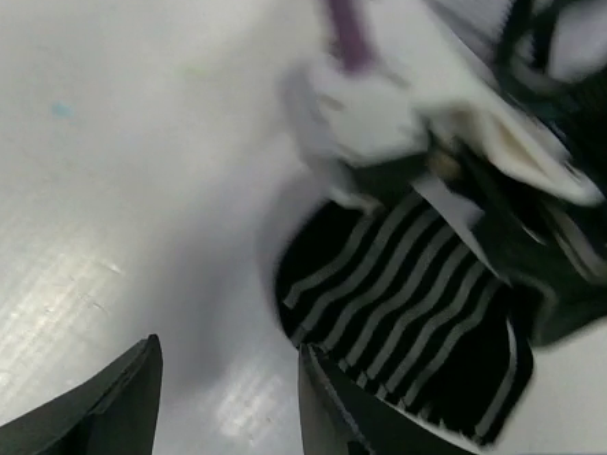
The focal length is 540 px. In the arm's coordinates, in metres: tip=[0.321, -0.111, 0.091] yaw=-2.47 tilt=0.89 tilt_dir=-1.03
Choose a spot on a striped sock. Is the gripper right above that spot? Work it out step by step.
Striped sock: pixel (402, 307)
Going straight down, the gripper lands at: (205, 330)
Offset right in the picture ≈ 0.088 m
Offset up in the picture ≈ 0.011 m
Picture right, in the arm's axes = (cos(yaw), sin(yaw)) = (cos(-2.47), sin(-2.47)) = (-0.783, -0.622)
Picture up, in the arm's axes = (-sin(yaw), cos(yaw)) = (0.622, -0.783)
Move = offset right × picture right + offset up × picture up = 0.088 × (-0.783, -0.622) + 0.011 × (0.622, -0.783) = (-0.062, -0.063) m
Goal = tip + move = (0.321, -0.111) + (-0.062, -0.063) = (0.259, -0.174) m
Distance to move = √((-0.062)² + (-0.063)²) = 0.088 m
Lined up (within 0.02 m)? 0.088 ≥ 0.02, so no
